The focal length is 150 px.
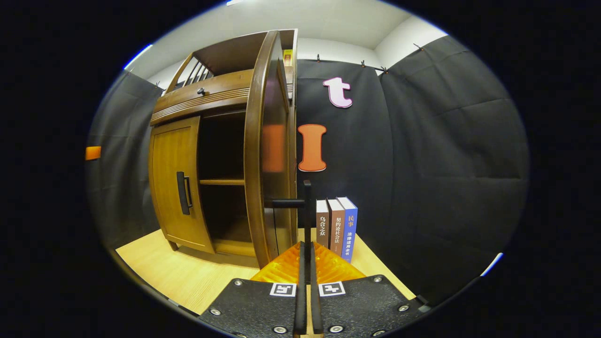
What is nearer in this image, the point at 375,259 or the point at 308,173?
the point at 375,259

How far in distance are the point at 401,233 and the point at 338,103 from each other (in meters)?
1.041

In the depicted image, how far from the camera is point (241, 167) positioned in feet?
2.279

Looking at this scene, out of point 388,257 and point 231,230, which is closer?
point 231,230

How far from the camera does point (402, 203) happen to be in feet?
2.565

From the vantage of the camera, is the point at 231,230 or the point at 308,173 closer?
the point at 231,230

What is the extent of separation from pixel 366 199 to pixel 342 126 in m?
0.558

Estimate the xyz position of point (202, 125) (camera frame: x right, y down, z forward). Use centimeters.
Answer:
(-32.9, -17.5, 39.3)

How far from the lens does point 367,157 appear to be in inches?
34.80

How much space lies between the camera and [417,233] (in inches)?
23.60

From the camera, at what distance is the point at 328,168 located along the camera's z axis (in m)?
0.897

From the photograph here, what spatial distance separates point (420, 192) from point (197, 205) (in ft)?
3.369

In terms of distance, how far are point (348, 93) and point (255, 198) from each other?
1.052 meters

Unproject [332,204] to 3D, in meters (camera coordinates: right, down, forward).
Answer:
(0.103, 0.128, 0.498)

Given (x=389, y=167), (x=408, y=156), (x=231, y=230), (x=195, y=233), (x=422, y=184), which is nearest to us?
(x=195, y=233)

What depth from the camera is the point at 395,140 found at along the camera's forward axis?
86.9 cm

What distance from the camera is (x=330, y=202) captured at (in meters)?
0.545

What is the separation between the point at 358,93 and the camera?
0.876 meters

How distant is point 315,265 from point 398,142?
3.376 feet

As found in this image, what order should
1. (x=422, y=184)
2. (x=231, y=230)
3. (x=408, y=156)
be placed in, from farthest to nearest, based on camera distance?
(x=408, y=156), (x=422, y=184), (x=231, y=230)

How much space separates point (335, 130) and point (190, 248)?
1.120 metres

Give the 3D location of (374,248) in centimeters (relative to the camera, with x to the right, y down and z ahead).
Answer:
(53.8, 63.8, 88.5)

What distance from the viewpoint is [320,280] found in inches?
2.69
